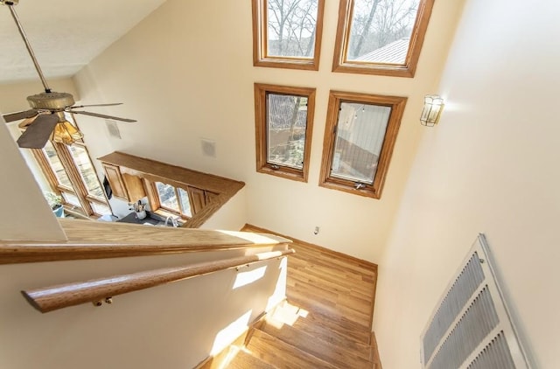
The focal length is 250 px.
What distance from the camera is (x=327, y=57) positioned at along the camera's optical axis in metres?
2.73

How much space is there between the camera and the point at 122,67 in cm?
388

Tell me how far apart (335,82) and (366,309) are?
283 centimetres

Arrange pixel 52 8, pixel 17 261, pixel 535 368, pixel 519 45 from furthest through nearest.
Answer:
pixel 52 8 > pixel 519 45 > pixel 535 368 > pixel 17 261

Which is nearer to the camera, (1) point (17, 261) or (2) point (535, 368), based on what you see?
(1) point (17, 261)

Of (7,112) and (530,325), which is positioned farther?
(7,112)

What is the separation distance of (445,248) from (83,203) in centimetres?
738

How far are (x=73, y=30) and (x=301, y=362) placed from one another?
13.9ft

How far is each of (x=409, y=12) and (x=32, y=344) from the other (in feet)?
10.6

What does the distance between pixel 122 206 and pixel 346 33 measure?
5.38 m

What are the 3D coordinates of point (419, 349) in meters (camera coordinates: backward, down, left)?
(-1.37, 0.89, -0.75)

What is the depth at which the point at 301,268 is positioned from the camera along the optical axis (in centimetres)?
377

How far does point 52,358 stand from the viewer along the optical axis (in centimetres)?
60

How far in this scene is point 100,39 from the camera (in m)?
3.50

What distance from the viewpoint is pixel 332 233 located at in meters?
3.81

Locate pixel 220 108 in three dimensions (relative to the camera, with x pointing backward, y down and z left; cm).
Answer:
(-355, -106, 84)

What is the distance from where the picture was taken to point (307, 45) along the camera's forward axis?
285cm

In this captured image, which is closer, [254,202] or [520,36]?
[520,36]

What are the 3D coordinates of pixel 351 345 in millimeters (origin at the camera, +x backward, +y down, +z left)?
(-2576, 1637, -723)

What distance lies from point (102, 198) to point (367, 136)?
5990mm

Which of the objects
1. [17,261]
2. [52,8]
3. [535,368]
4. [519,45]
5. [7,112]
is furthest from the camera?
[7,112]

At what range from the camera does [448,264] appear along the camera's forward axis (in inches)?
49.3

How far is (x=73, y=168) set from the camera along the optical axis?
5.66 meters
